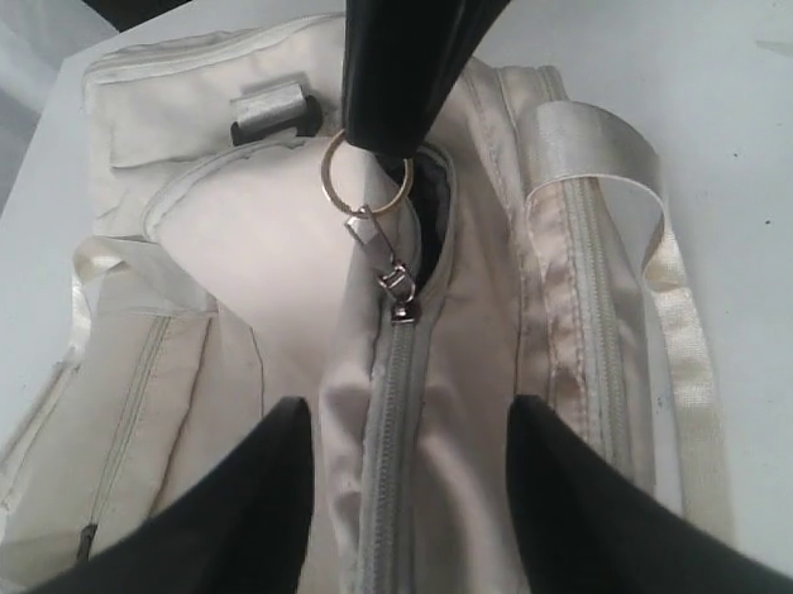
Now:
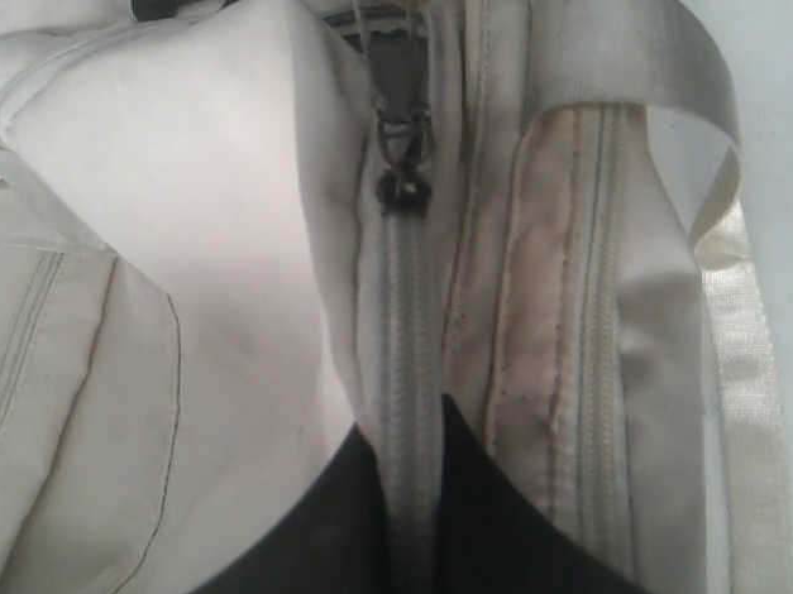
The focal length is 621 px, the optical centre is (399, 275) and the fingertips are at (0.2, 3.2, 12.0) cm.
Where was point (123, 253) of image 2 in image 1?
[231, 307]
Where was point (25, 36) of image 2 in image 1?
[161, 163]
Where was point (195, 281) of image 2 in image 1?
[282, 325]
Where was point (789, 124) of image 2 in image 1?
[718, 186]
